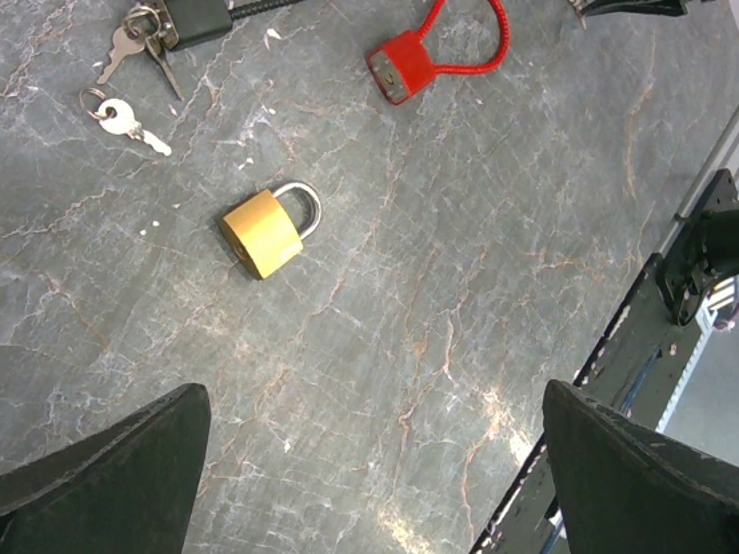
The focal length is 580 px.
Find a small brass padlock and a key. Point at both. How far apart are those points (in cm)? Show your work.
Small brass padlock: pixel (264, 236), depth ~ 28.8 cm
Key: pixel (119, 120), depth ~ 25.9 cm
Offset across the image ~ 7.7 cm
Depth offset = 28.8 - 25.9 = 2.9 cm
Straight-line distance = sqrt(offset across the image**2 + depth offset**2) = sqrt(7.7**2 + 2.9**2) = 8.2 cm
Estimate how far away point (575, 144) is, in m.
0.47
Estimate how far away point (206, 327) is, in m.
0.28
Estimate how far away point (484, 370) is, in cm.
40.4
